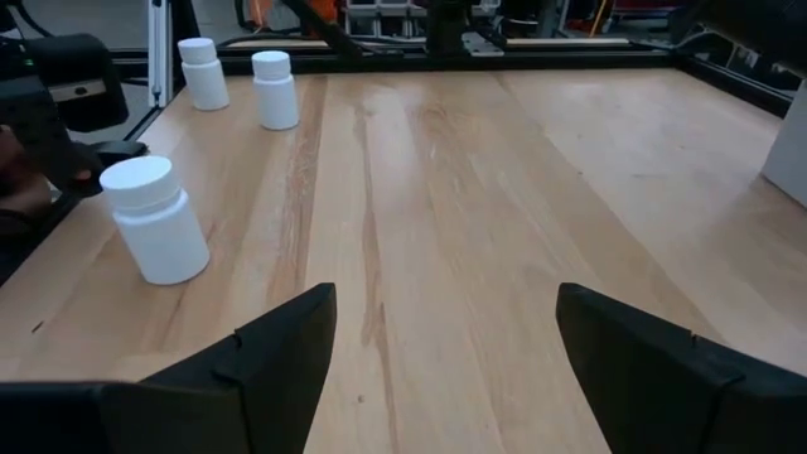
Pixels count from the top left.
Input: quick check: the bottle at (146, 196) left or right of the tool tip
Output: Left.
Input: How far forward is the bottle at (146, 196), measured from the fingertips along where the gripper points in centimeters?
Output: About 11.4 cm.
